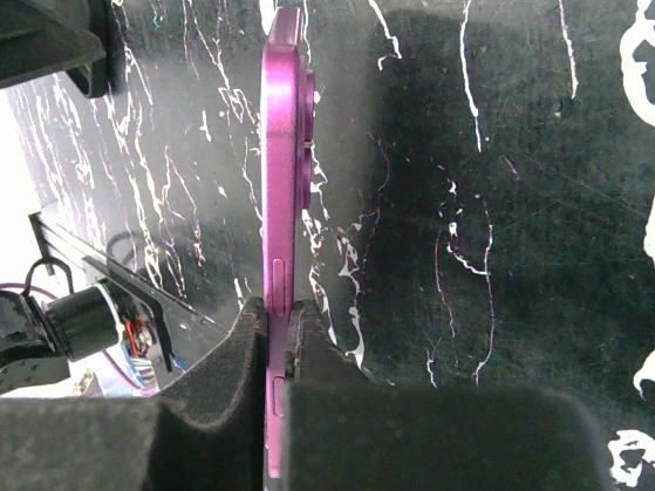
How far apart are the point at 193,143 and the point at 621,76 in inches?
8.42

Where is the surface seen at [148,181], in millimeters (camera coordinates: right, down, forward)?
(-123, -44, 345)

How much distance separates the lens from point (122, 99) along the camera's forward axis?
0.334m

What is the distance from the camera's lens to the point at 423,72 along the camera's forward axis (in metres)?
0.153

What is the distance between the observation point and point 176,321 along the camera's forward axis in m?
0.404

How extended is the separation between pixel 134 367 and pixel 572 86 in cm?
51.4

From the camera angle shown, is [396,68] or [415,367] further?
[415,367]

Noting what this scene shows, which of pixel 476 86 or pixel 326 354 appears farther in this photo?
pixel 476 86

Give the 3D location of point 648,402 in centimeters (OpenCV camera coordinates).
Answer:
(8.4, 4.1, 13.4)

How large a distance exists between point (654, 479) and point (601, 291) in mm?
55

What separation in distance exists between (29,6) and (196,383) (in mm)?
282

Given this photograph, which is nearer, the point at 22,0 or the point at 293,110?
the point at 293,110

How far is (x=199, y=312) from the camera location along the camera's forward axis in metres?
0.351

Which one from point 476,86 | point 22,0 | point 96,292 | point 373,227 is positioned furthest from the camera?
point 96,292

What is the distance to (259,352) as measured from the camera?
10.3 cm

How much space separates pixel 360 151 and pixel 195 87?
118 mm

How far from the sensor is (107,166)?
40.1cm

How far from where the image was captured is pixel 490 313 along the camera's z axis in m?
0.164

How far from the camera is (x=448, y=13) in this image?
141mm

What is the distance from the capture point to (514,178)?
143mm

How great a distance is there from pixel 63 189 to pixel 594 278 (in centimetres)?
53.5

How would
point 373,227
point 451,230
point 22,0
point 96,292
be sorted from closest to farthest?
point 451,230 → point 373,227 → point 22,0 → point 96,292

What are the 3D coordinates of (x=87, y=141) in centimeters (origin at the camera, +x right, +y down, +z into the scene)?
(-20.2, -8.7, 41.8)
